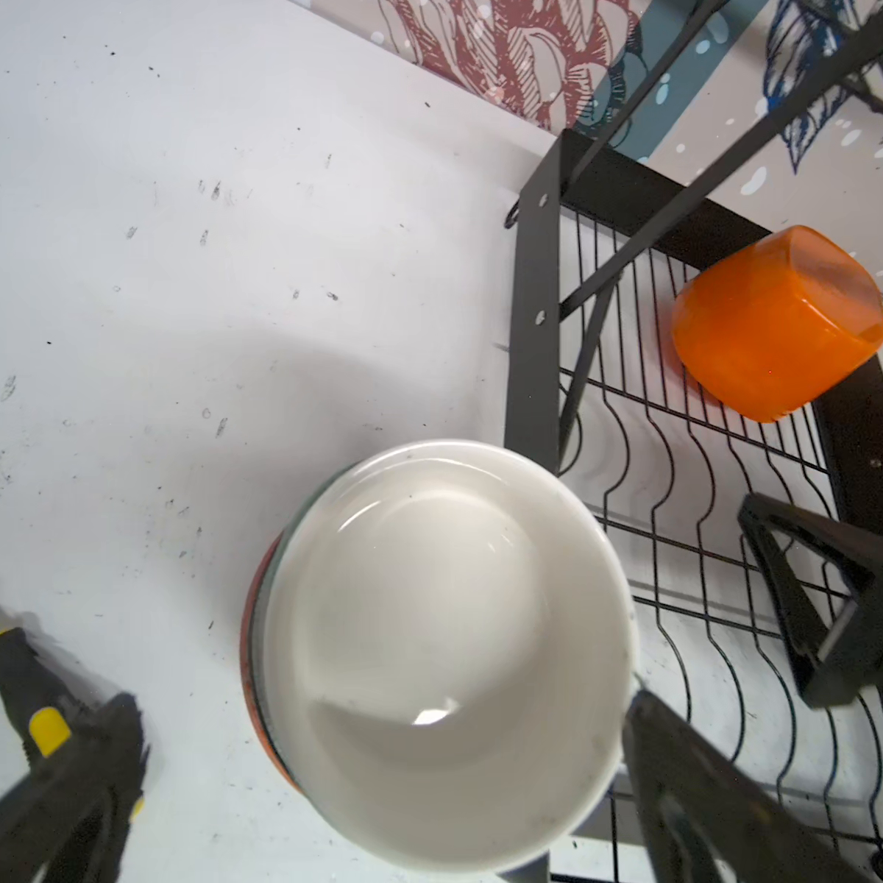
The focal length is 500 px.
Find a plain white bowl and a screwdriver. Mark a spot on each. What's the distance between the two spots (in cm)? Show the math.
Plain white bowl: pixel (441, 650), depth ~ 16.6 cm
Screwdriver: pixel (19, 675), depth ~ 18.8 cm
Gap across the image ~ 15.8 cm
Depth gap = 18.8 - 16.6 = 2.2 cm
Distance = sqrt(gap across the image**2 + depth gap**2) = sqrt(15.8**2 + 2.2**2) = 16.0 cm
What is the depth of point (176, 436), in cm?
25.6
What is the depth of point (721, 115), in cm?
47.4
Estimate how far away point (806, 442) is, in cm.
39.3
